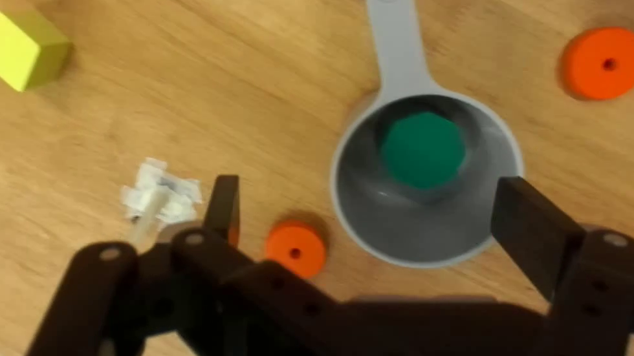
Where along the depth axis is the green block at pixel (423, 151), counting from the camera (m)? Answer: 0.235 meters
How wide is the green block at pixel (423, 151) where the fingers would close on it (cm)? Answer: 4.2 centimeters
